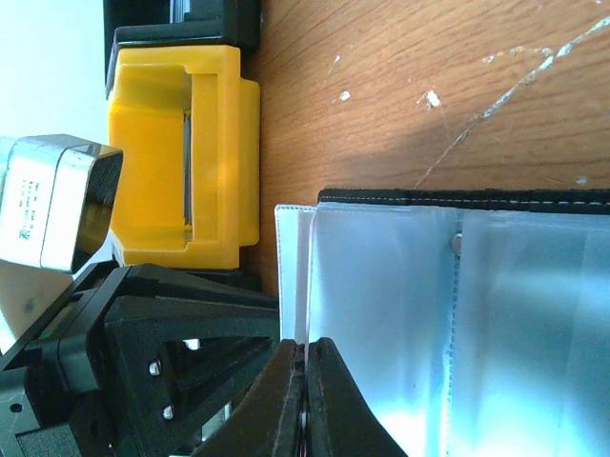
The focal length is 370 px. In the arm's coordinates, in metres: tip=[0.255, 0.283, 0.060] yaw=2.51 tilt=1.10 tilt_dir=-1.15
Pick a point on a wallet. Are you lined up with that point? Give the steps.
Wallet: pixel (460, 302)
Going straight down, the gripper lands at: (407, 332)
Offset right in the image ≈ 0.015 m
Offset up in the image ≈ 0.012 m
Image right, in the arm's axes = (cos(yaw), sin(yaw)) = (cos(2.51), sin(2.51)) = (-0.807, 0.590)
Image up, in the arm's axes = (-sin(yaw), cos(yaw)) = (-0.590, -0.807)
Move = offset right × image right + offset up × image up = 0.015 × (-0.807, 0.590) + 0.012 × (-0.590, -0.807) = (-0.019, -0.001) m
Goal = tip + move = (0.255, 0.283) + (-0.019, -0.001) = (0.236, 0.282) m
Distance to move = √((-0.019)² + (-0.001)²) = 0.019 m
Lined up (within 0.02 m)? 0.019 < 0.02, so yes
